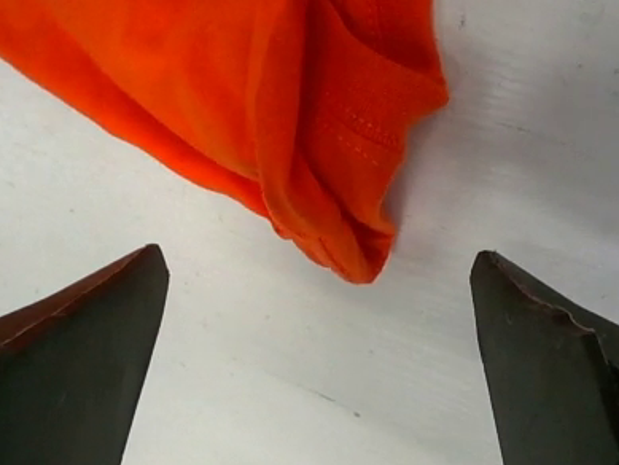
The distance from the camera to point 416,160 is 184 mm.
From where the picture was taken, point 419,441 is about 242 mm away.
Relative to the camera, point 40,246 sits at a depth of 311 mm.
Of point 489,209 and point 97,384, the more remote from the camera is point 489,209.
